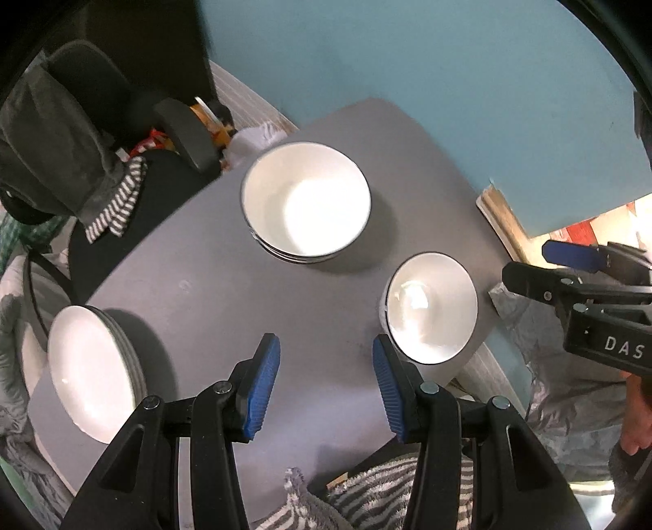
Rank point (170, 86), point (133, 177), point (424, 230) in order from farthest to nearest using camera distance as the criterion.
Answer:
1. point (170, 86)
2. point (133, 177)
3. point (424, 230)

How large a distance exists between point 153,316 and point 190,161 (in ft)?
0.78

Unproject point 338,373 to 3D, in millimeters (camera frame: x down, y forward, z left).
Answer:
(100, 238, -14)

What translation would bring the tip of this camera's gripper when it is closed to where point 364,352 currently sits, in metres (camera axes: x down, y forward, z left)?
(0.046, 0.114, -0.041)

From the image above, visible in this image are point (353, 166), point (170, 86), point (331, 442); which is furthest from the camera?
point (170, 86)

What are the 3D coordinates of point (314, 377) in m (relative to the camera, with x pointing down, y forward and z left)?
(0.104, 0.235, 0.010)

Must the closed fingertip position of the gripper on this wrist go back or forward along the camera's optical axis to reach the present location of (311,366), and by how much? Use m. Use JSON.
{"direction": "forward", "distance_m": 0.106}

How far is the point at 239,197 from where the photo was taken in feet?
0.84

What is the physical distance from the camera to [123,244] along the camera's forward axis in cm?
42.4

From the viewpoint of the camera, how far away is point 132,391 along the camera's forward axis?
0.558 feet

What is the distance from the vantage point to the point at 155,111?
326mm

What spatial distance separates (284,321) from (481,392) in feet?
2.60

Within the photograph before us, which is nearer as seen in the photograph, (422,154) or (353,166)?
(353,166)

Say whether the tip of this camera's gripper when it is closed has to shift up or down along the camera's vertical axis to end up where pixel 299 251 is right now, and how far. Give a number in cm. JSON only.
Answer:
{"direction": "up", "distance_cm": 5.6}

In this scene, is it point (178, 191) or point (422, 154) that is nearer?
point (422, 154)

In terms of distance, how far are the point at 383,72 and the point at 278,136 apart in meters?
0.38

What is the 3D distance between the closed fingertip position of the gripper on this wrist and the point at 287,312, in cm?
11.7

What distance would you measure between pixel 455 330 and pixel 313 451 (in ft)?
0.64

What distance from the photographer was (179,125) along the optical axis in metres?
0.31

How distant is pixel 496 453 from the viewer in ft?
0.14

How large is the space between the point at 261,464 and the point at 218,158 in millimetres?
411

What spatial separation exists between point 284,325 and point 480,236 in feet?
0.88

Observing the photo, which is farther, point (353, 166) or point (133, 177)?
point (133, 177)

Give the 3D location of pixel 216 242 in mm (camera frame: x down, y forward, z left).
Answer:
(-32, 244, 114)

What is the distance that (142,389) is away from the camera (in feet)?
0.60

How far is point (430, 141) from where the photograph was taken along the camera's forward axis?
0.981 feet

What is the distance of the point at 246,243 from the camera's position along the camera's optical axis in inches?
9.77
